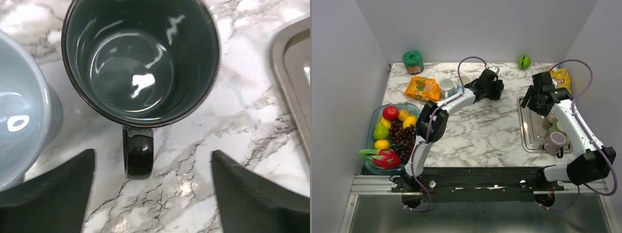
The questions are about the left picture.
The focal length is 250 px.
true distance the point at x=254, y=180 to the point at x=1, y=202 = 0.087 m
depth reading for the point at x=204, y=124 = 0.239 m
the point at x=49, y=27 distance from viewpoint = 0.216 m
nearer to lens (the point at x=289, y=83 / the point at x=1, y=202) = the point at x=1, y=202
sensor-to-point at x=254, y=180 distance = 0.095 m
